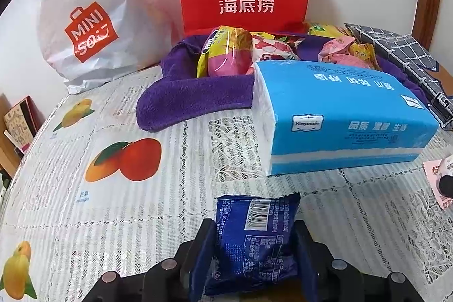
The dark blue snack packet measures 38 mm across.
